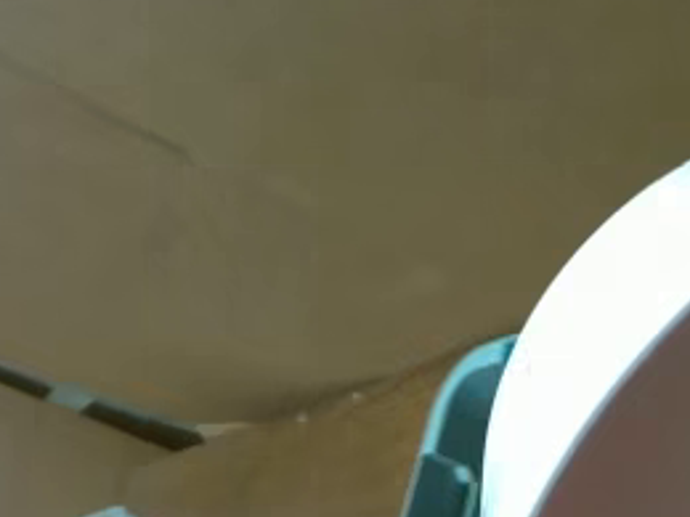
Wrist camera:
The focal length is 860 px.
How long would a straight line from the point at (330, 25) to the point at (516, 94) be? Measure in centimetres. No need to be exact. Leave out the unit.
Answer: 7
Can you measure the point at (102, 470) to the point at (452, 513)? Measure in centimetres. No need to be exact. Leave out the unit.
Answer: 112
camera to the point at (35, 332) longer than camera to the point at (516, 94)? Return a boolean.
Answer: true
How far is the point at (375, 473) located from the point at (245, 359)? Measure in centimetres. No need to be exact. Leave out the unit.
Answer: 15
What distance separates the point at (245, 359) from the camera? Measure in centimetres. No need to be exact. Leave out the unit.
Answer: 69
the camera and the point at (102, 470) more than 200 cm apart? Return a boolean.
Answer: false
